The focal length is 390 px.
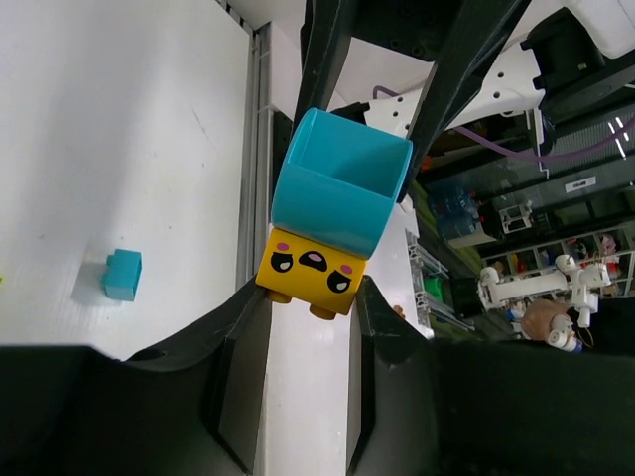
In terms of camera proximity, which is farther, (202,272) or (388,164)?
(202,272)

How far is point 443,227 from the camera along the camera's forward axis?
4.21 meters

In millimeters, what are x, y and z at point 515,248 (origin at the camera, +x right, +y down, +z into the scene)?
(2721, 93, 5330)

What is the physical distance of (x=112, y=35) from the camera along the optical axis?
38.7cm

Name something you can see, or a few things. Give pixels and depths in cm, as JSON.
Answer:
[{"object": "teal brick", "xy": [122, 275], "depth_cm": 29.5}, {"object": "cyan brick", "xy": [342, 183], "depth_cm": 10.4}, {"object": "yellow brick", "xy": [310, 268], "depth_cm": 12.3}]

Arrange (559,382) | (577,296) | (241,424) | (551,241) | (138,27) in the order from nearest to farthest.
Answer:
(559,382)
(241,424)
(138,27)
(577,296)
(551,241)

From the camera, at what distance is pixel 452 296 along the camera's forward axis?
1.08 metres

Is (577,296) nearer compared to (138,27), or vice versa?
(138,27)

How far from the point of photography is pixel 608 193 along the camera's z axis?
4309 millimetres

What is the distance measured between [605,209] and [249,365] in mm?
5638

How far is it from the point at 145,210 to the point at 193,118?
0.14 m

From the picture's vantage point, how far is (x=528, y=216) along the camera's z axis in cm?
438.5

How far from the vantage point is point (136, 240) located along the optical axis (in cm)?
34.8

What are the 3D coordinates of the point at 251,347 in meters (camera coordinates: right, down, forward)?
(-0.018, 0.029, 0.106)

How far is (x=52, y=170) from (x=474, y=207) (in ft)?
14.15

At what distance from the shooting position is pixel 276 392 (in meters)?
0.43

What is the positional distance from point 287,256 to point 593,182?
202.38 inches

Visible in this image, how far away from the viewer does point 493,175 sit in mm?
4177
